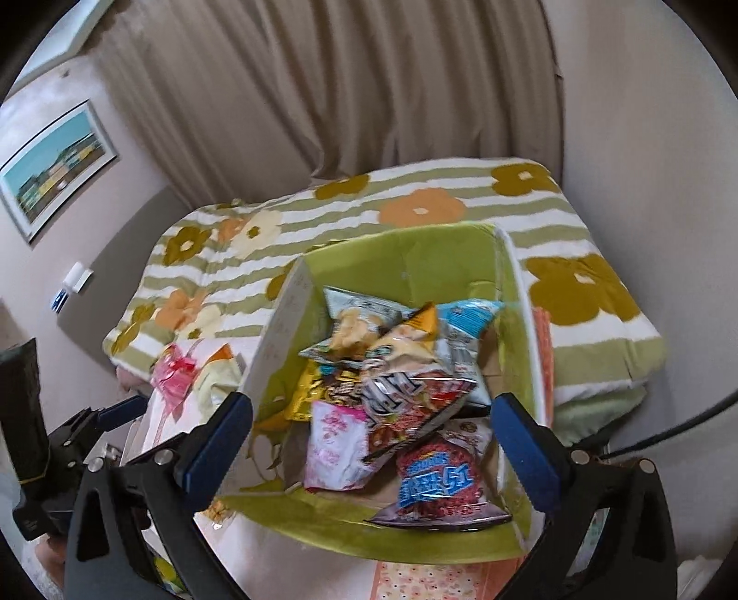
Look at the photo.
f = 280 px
Could you estimate how far the green cardboard box seen at (415,259) is from the camera, in cm? Just the number.
34.3
The orange chip bag seen at (406,337) closer than the red packet seen at (415,405)? (yes/no)
no
The spot at (154,299) farther than the pink packet seen at (337,442) by, in cm? Just the number.
71.8
Estimate how far from the lens the spot at (231,447) is. (in cm) Just the number.
8.9
How far into the scene is the spot at (402,211), counting from the camera, in cm? Just the number.
89.0
I want to know how far the spot at (461,485) is from the camera. (in cm) Just the number.
18.1
